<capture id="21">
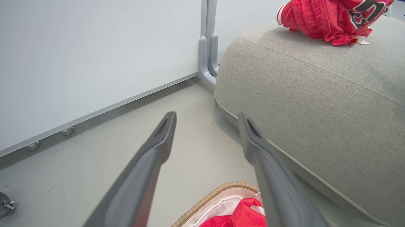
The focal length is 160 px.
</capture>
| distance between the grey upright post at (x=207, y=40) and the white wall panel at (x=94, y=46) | 41 centimeters |
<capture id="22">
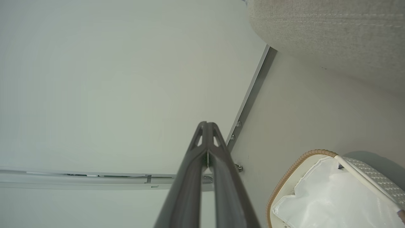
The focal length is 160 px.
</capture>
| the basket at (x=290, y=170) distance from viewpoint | 36 centimeters |
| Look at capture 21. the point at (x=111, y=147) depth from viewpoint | 43 centimeters |
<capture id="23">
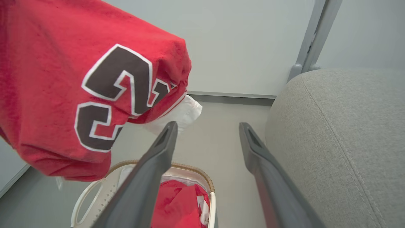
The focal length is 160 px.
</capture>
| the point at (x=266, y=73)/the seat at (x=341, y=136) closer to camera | the seat at (x=341, y=136) |
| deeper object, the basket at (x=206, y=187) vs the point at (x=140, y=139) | the point at (x=140, y=139) |
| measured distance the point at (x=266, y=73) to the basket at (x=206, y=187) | 50 centimeters |
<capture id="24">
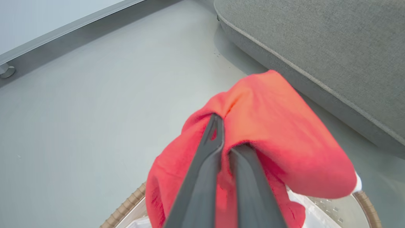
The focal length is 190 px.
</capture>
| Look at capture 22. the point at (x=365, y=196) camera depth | 29 centimeters |
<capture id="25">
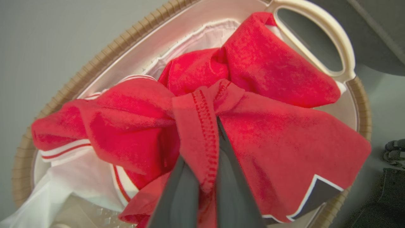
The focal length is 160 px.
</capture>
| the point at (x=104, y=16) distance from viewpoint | 22 centimeters |
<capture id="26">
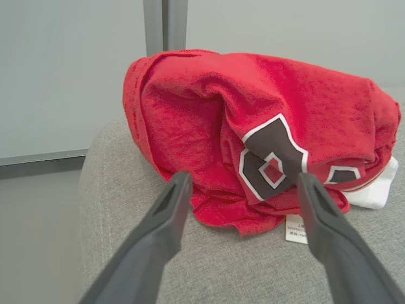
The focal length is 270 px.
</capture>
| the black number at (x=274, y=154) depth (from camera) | 15 centimeters |
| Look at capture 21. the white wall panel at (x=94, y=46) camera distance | 40 centimeters |
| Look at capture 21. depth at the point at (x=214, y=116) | 58 centimeters |
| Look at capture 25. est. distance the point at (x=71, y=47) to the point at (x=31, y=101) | 9 centimeters |
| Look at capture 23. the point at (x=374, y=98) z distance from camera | 24 centimeters |
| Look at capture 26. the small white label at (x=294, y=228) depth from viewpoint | 19 centimeters |
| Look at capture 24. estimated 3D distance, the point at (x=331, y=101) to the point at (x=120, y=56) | 44 centimeters |
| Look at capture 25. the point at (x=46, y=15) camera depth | 21 centimeters |
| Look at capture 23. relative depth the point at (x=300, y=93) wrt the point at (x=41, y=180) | -18 centimeters |
